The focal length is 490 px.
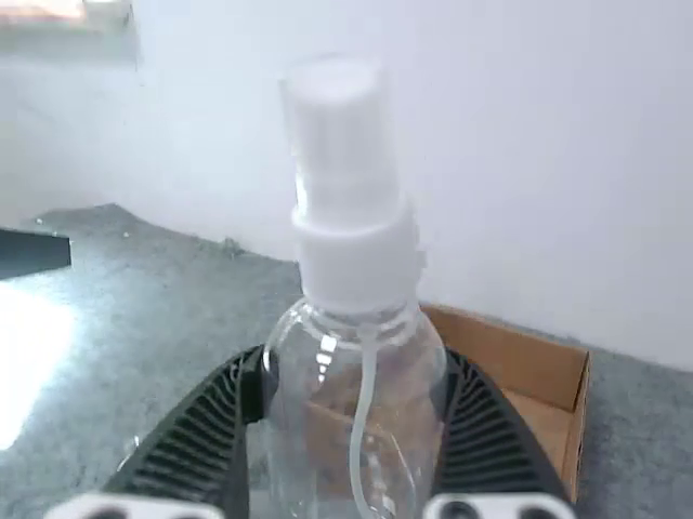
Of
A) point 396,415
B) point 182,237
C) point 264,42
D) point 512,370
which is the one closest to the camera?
point 396,415

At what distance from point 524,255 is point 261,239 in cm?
32.2

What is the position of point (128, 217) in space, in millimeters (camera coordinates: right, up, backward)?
(-338, 63, -724)

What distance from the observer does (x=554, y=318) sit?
1.577 feet

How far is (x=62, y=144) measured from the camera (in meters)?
0.744

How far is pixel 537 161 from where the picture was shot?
1.440 ft

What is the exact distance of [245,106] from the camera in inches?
22.25

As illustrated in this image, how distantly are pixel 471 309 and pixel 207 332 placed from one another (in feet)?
0.885

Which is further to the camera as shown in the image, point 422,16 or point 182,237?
point 182,237

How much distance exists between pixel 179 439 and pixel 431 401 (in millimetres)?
55

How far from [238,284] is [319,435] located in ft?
1.488

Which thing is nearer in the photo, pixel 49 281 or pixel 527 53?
pixel 527 53

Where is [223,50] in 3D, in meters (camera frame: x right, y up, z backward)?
(-0.150, 0.236, -0.549)

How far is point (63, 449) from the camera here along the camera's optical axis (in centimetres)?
32.8

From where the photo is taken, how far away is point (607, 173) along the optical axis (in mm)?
415

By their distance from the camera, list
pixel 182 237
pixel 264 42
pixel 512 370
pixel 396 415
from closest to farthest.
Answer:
pixel 396 415 < pixel 512 370 < pixel 264 42 < pixel 182 237

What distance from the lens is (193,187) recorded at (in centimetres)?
65.0

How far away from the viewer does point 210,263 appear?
59.9 cm

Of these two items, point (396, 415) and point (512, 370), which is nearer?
point (396, 415)

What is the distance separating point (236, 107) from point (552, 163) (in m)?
0.355

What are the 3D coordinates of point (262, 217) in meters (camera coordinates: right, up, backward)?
(-0.119, 0.053, -0.612)

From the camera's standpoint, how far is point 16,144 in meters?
0.799

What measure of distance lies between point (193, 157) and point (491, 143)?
38.0 centimetres
